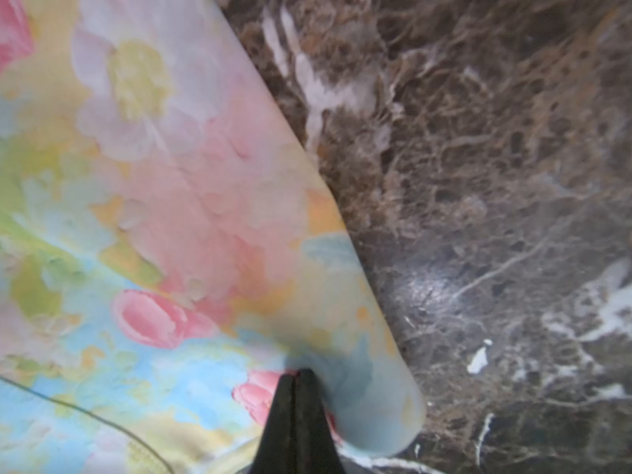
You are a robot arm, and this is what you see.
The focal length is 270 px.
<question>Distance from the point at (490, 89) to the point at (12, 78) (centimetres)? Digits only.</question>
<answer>14.4</answer>
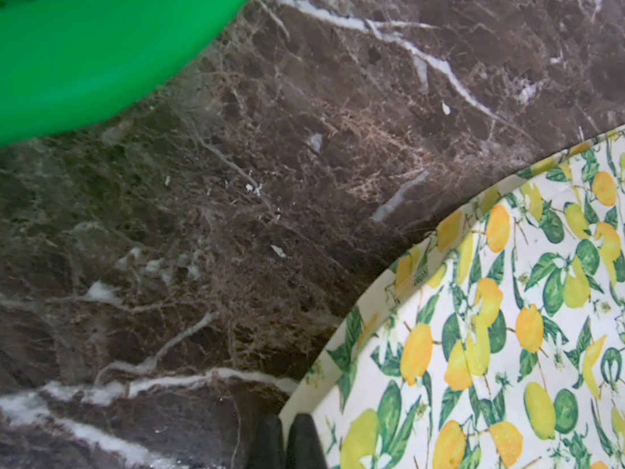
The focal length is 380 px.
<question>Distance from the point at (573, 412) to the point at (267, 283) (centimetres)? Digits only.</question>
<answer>19.4</answer>
